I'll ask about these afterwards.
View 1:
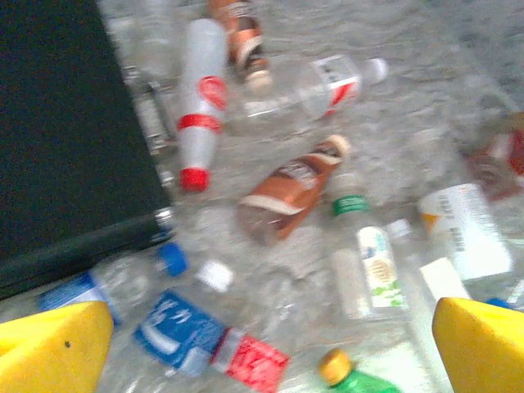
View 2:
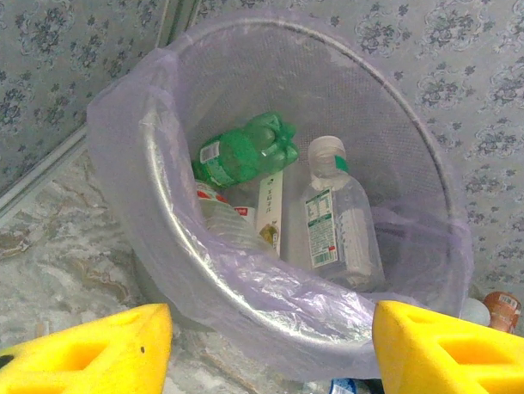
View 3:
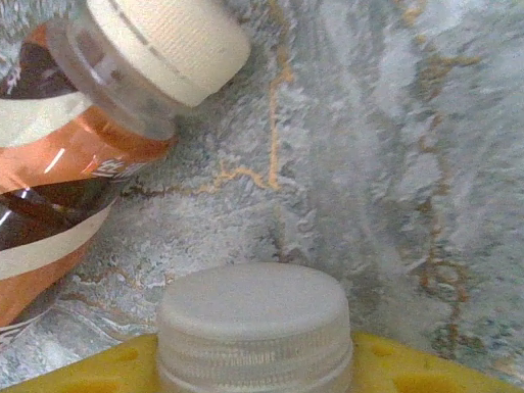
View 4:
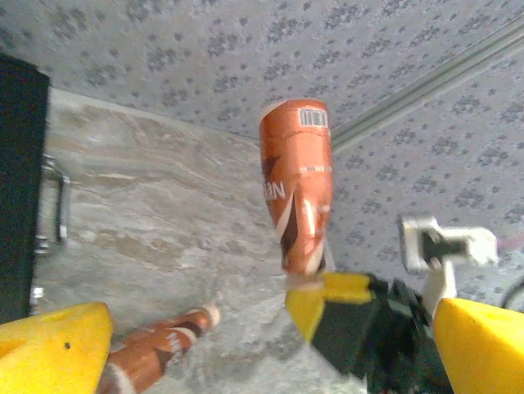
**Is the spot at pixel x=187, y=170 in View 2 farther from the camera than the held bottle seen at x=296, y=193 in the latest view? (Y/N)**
N

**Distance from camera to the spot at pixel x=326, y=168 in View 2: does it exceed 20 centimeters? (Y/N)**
Y

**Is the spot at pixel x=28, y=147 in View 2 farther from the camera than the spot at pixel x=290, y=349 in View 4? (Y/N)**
N

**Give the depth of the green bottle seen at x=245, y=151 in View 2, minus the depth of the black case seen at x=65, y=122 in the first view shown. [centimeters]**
6.0 centimeters

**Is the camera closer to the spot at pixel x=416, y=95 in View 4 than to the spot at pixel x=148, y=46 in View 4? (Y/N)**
N

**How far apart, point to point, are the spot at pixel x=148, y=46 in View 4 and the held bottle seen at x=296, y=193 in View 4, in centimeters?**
roughly 31.9 centimeters

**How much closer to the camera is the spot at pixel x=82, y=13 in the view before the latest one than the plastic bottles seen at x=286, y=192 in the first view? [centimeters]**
23.4 centimeters

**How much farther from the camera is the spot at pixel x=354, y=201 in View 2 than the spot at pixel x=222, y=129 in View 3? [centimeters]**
21.1 centimeters

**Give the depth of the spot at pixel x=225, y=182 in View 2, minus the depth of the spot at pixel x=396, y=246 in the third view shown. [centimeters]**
28.9 centimeters

